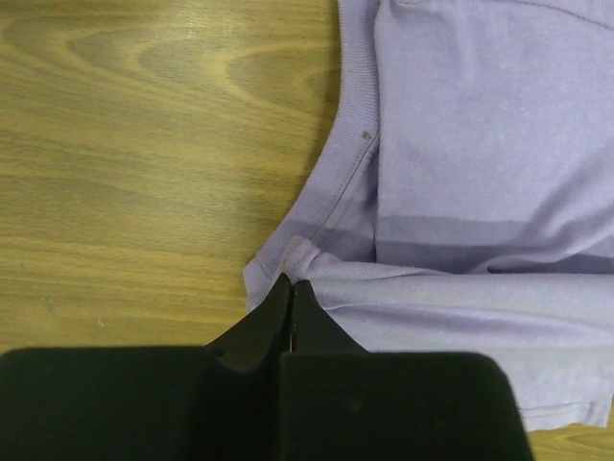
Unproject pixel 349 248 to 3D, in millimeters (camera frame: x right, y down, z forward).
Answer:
(21, 7, 193)

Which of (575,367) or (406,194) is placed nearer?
(406,194)

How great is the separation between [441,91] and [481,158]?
0.038 m

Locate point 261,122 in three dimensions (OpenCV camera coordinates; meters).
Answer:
(-0.021, -0.050, 0.166)

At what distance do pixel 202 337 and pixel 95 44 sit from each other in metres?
0.152

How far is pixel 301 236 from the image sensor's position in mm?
184

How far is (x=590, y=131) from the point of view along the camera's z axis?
174 mm

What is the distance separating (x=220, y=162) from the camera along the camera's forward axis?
0.172 meters

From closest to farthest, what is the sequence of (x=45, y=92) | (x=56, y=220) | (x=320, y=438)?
(x=320, y=438) < (x=45, y=92) < (x=56, y=220)

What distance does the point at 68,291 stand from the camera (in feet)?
0.644

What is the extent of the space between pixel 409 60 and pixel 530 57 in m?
0.054

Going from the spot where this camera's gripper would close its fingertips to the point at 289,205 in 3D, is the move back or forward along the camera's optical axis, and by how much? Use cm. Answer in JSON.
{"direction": "forward", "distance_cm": 3.4}

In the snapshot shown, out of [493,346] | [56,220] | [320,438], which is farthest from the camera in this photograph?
[493,346]

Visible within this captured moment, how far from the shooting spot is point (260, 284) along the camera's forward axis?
0.639 feet

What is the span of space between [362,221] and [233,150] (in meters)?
0.070

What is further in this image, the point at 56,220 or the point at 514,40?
the point at 56,220

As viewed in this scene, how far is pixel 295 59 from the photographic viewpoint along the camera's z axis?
15.6 centimetres

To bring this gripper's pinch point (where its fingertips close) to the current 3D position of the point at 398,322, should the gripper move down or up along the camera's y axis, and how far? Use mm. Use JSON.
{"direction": "down", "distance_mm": 29}

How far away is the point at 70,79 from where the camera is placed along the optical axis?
0.504 feet

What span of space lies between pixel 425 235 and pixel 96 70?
166 mm

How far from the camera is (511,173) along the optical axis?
181 mm

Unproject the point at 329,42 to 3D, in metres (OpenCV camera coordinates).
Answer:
(0.008, -0.079, 0.154)

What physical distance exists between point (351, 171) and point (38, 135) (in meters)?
0.139

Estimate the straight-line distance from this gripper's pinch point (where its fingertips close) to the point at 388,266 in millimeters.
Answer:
58

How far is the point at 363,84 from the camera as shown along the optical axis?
160 millimetres

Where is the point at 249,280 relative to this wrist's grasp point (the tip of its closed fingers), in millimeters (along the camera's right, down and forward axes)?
(-25, 5, 47)

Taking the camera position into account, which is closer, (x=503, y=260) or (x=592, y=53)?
(x=592, y=53)
